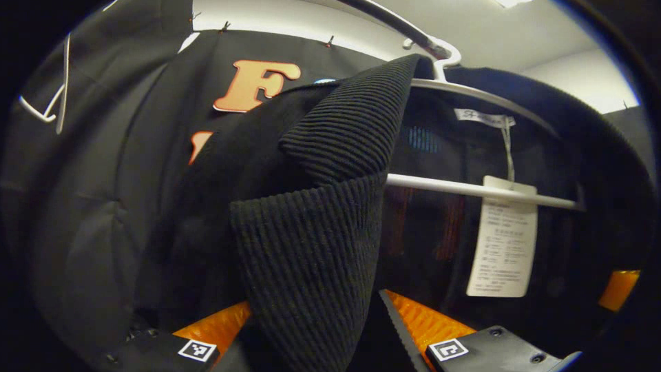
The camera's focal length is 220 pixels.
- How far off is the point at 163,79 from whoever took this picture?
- roughly 62.0 cm
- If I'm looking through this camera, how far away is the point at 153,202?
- roughly 59.8 cm
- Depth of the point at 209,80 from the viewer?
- roughly 69.2 cm
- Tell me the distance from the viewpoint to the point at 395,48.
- roughly 156.4 cm
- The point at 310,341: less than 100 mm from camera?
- yep
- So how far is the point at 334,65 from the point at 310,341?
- roughly 105.8 cm
